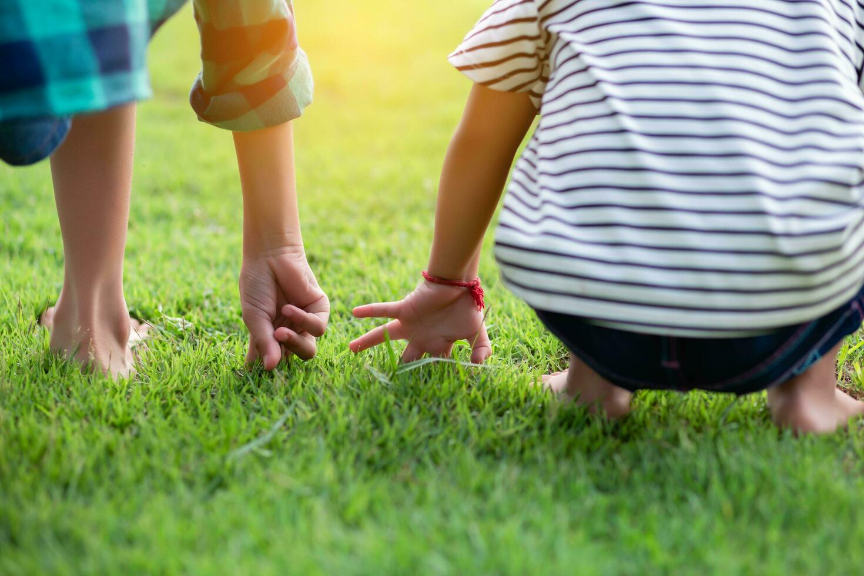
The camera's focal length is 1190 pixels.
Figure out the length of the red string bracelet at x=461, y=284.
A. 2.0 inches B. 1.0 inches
A.
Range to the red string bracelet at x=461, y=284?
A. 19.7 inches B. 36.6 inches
B.
